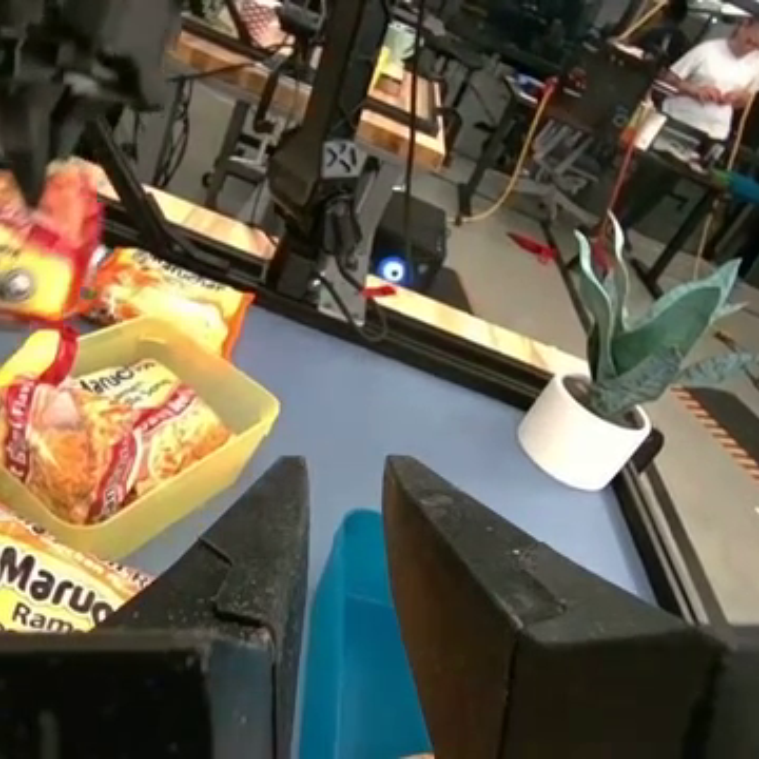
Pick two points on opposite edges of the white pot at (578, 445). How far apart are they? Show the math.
Actual size ≈ 9.5 cm
Edge pixels: (537, 401), (625, 463)
Size in pixels = sqrt((625 - 537)^2 + (463 - 401)^2) = 108 px
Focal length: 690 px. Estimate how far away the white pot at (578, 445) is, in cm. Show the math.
Depth = focal length * actual size / size in pixels = 690 * 9.5 / 108 = 60.7 cm
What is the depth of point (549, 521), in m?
0.58
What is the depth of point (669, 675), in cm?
3.9
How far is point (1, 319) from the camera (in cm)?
40.2
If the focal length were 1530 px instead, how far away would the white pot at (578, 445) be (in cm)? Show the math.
Depth = focal length * actual size / size in pixels = 1530 * 9.5 / 108 = 134.6 cm
